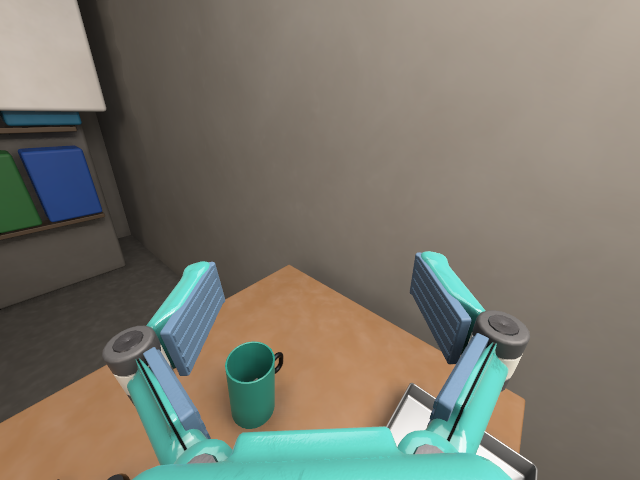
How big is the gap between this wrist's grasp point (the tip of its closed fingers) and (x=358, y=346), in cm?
46.8

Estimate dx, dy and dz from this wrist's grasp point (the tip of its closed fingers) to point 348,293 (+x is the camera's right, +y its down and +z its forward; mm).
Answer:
(97, 160, 754)

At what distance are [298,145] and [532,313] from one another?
28.55 inches

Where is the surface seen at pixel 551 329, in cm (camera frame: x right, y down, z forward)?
(47.7, 18.4, 55.0)

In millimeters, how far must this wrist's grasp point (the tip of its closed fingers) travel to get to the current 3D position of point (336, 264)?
750

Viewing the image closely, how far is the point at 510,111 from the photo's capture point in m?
0.48

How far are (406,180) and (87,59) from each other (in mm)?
1706

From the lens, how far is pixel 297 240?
3.167 feet

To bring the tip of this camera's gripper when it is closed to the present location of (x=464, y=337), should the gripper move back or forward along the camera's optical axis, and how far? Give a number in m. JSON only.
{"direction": "back", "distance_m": 0.041}

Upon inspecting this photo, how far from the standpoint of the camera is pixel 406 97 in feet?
1.90

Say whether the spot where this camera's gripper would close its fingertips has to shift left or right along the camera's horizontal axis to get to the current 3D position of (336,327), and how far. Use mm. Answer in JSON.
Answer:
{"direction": "right", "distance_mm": 38}

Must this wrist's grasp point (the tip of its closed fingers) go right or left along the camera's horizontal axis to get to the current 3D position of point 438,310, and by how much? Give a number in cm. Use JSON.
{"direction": "right", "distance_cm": 4.9}

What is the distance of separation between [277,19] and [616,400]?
1.16 metres

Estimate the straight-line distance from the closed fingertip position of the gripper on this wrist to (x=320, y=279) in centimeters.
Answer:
83.0

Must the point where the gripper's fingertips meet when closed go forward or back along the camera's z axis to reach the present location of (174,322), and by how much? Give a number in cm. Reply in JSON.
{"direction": "back", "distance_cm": 4.0}

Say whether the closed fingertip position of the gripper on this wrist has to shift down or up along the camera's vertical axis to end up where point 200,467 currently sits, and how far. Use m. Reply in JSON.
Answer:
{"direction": "down", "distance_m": 0.023}

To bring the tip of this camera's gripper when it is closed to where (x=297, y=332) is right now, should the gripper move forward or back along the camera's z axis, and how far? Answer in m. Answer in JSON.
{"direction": "forward", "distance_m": 0.433}

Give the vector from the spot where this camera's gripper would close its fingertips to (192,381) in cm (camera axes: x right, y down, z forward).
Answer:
(-21.7, 22.4, 32.2)

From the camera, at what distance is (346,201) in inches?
30.36

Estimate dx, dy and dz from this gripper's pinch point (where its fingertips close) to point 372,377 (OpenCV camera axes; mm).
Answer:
(98, 235, 356)
